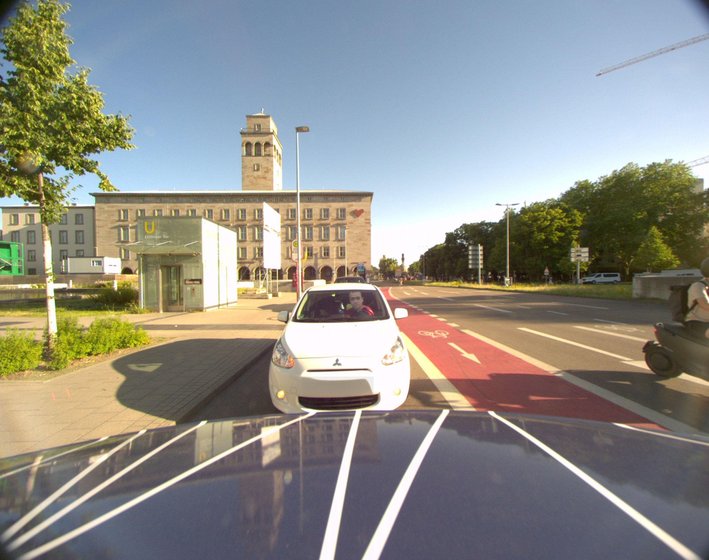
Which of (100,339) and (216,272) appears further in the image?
(216,272)

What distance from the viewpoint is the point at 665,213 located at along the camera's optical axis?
52.0 meters

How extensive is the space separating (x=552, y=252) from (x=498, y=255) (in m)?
9.56

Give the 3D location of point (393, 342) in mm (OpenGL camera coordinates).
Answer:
(486, -779, -3187)

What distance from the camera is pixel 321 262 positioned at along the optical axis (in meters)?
56.1

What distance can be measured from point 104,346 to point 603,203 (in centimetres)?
8173

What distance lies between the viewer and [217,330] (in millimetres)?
7967

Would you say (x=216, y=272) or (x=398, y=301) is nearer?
(x=216, y=272)

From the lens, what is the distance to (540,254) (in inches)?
2113

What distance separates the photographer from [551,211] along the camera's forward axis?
176 feet

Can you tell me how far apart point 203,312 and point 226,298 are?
7.34 feet

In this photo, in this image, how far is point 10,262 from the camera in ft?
158

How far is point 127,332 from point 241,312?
6242 millimetres

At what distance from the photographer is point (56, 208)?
506 centimetres

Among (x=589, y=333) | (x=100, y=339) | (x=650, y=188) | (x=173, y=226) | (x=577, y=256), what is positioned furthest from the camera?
(x=650, y=188)

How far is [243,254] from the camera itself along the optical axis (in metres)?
56.8

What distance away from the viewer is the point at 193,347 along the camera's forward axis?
6.18 meters

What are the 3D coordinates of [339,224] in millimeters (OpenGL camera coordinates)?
(-3234, 11968, -55969)

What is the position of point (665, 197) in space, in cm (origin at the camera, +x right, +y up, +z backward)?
(6337, 1683, -5152)

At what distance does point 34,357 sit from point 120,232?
6913 centimetres

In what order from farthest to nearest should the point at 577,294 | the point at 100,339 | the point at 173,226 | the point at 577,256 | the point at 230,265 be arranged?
the point at 577,256 > the point at 577,294 > the point at 230,265 > the point at 173,226 > the point at 100,339

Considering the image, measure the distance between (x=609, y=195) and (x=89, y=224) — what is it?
381ft

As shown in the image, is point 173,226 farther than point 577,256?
No
